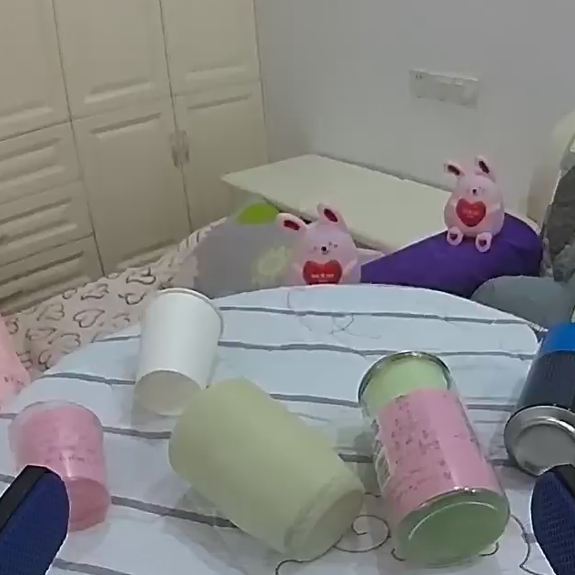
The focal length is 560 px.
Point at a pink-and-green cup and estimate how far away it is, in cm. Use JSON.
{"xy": [432, 461], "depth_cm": 28.6}
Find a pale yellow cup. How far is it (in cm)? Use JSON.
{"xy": [264, 472], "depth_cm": 29.9}
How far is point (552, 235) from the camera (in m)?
1.02
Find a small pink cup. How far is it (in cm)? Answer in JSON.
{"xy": [64, 452], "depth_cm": 32.5}
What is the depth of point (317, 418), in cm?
41.9
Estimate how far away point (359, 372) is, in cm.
46.3
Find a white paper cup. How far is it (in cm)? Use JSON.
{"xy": [177, 349], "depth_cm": 42.1}
